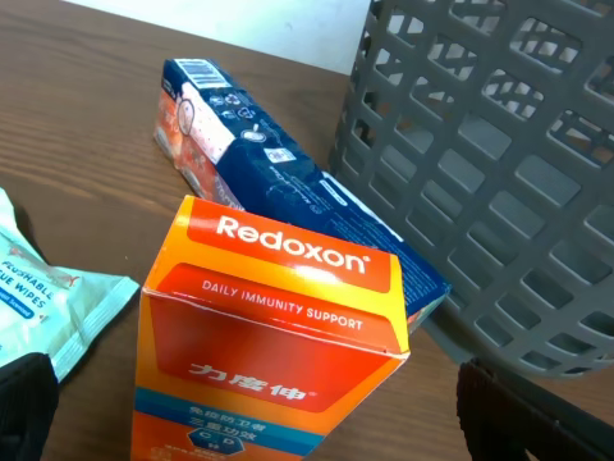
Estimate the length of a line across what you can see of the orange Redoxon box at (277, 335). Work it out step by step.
Real size ≈ 6.9 cm
Edges: (140, 326), (407, 344)
Size in the image = √((407 − 140)² + (344 − 326)²) = 268 px
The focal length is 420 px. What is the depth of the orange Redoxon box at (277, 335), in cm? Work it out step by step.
Depth = focal length × real size / size in the image = 420 × 6.9 / 268 = 10.8 cm
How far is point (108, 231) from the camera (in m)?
0.292
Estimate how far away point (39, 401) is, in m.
0.090
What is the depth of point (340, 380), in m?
0.113
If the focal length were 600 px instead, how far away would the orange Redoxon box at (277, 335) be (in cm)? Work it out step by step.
Depth = focal length × real size / size in the image = 600 × 6.9 / 268 = 15.4 cm
